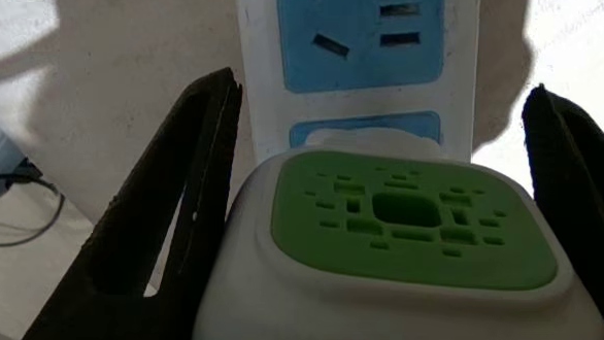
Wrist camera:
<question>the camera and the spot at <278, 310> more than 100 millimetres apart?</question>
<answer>no</answer>
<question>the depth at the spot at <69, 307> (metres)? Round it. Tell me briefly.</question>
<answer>The distance from the camera to the spot at <69, 307> is 0.08 metres.</answer>
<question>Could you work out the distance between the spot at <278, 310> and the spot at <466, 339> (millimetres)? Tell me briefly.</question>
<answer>The spot at <278, 310> and the spot at <466, 339> sit about 20 millimetres from each other.</answer>
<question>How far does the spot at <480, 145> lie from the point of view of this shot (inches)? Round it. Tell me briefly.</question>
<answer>The z-distance from the camera to the spot at <480, 145> is 8 inches.</answer>
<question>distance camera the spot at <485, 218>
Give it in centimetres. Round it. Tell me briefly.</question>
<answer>Looking through the camera, the spot at <485, 218> is about 9 centimetres away.</answer>
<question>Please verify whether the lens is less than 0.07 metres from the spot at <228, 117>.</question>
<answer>no</answer>
